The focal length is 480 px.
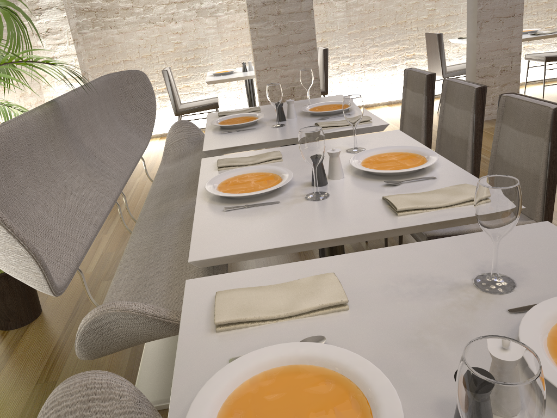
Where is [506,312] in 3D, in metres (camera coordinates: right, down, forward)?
(0.43, 0.24, 0.92)

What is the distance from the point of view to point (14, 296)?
7.88ft

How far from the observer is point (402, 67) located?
6380 millimetres

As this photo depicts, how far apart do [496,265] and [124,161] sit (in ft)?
7.18

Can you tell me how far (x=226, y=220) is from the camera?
150cm

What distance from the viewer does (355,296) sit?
1026mm

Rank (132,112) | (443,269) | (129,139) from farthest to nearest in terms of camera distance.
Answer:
(132,112) → (129,139) → (443,269)

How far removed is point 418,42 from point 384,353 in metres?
6.10

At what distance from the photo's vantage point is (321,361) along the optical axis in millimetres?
814

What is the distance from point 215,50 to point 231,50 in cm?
20

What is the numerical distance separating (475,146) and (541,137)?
0.52 m

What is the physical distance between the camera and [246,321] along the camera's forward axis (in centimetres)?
98

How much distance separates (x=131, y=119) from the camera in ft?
10.9

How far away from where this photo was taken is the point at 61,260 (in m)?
1.61

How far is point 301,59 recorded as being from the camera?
4.74 m

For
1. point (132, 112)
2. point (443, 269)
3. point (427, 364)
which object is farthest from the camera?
point (132, 112)

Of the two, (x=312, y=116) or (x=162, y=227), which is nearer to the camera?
(x=162, y=227)

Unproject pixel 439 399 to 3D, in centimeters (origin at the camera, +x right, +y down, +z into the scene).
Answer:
(25, 32, 74)

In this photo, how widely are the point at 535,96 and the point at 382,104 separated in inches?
73.1

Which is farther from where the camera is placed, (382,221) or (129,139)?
(129,139)

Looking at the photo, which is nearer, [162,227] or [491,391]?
[491,391]

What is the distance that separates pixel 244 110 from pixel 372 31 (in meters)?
3.71

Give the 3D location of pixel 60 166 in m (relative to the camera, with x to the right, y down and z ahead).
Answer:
(-0.94, -0.09, 2.08)
